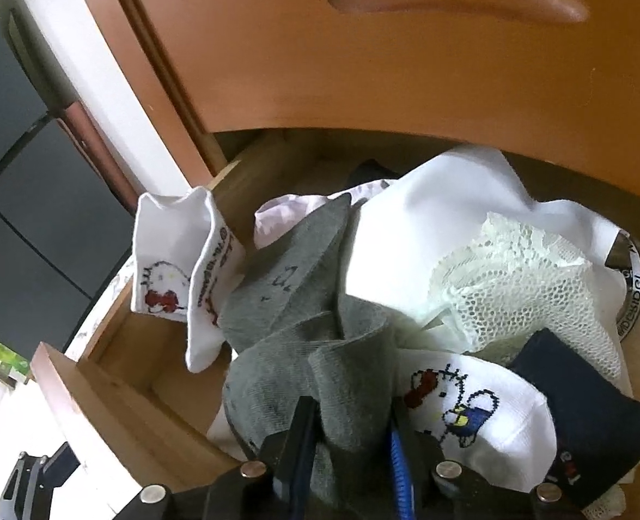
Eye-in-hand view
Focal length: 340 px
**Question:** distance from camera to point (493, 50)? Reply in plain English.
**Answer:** Roughly 3.8 inches from the viewpoint.

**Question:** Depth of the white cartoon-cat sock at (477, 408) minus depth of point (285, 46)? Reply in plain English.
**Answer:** Around -1.9 inches, I think.

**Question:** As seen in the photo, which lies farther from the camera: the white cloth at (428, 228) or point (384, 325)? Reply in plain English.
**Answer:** It would be the white cloth at (428, 228).

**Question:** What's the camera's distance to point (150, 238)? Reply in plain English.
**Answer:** I'd say 7.5 inches.

